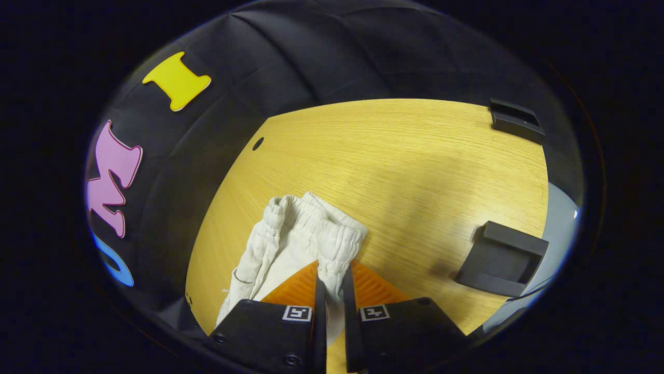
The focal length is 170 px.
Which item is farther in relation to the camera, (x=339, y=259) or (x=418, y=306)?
(x=339, y=259)

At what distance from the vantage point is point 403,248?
12.5 cm

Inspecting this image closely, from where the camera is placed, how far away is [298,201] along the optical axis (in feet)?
0.597

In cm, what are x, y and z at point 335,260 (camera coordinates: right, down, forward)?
(0.1, 5.4, 10.4)

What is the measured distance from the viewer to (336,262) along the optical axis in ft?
0.341

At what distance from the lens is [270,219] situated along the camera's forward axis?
149 millimetres

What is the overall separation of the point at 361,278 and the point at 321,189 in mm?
142

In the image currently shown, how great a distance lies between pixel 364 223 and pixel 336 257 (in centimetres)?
6.1

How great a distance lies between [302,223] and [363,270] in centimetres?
9.0

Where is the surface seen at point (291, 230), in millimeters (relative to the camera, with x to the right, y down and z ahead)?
(-45, 48, 169)

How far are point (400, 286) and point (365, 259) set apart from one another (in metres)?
0.045

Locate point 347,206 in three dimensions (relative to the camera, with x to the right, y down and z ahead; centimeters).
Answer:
(1.6, 1.9, 17.8)

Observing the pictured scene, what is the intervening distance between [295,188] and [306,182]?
0.067 feet

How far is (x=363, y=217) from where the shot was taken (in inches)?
6.36

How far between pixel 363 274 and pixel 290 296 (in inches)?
1.99

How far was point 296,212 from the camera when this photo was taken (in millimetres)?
174

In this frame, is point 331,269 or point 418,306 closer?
point 418,306

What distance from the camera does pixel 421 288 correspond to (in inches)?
3.55

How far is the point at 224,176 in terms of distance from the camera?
19.48 inches

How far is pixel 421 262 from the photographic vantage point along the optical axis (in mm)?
104
